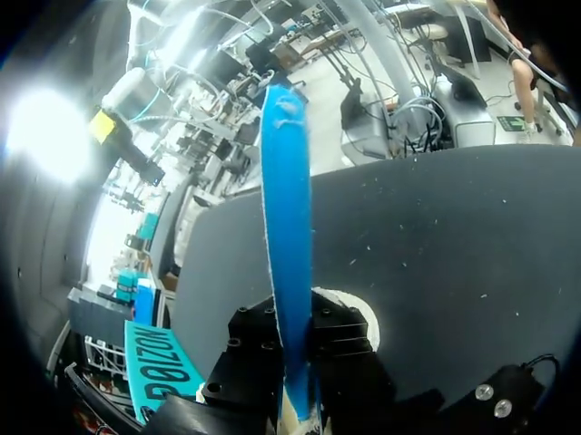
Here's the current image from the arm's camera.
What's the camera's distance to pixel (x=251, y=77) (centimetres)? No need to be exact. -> 165 cm
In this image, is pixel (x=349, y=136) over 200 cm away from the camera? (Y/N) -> N
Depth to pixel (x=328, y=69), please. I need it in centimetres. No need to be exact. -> 213 cm
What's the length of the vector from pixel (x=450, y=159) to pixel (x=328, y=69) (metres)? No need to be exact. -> 3.00 m
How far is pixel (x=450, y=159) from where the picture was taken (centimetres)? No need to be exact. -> 13 cm
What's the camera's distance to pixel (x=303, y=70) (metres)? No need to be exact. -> 2.79 m
